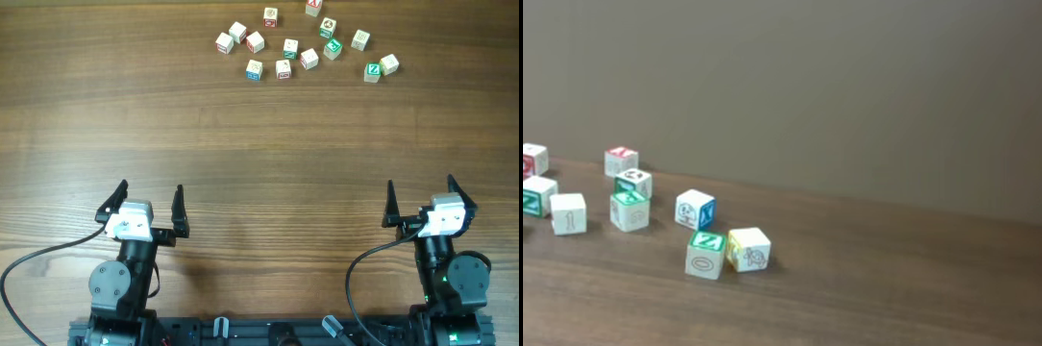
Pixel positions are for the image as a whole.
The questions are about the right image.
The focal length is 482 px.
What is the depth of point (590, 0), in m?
0.54
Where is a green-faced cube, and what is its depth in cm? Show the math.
Location: (535, 195)
Edge pixels: (536, 177), (536, 216)
Apparent size = 216 − 177 = 39 px
Real size ≈ 4.1 cm
Depth = focal length × real size / apparent size = 482 × 4.1 / 39 = 50.7 cm
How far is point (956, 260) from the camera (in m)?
0.53
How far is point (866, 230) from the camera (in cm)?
56.3
